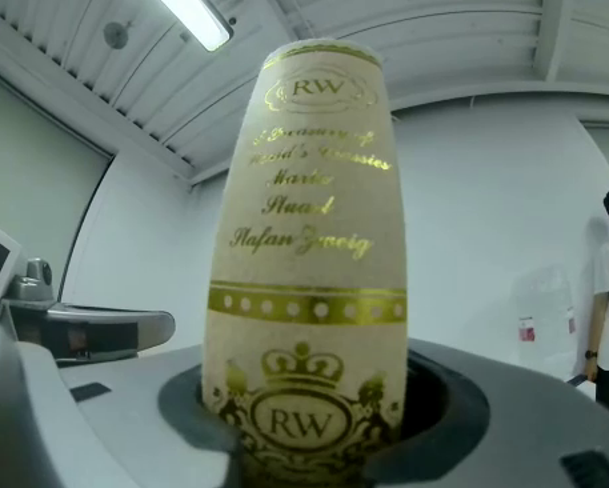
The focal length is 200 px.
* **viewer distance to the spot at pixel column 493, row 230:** 82.3 centimeters
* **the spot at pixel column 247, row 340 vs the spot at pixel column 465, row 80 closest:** The spot at pixel column 247, row 340
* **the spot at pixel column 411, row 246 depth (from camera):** 104.6 centimeters
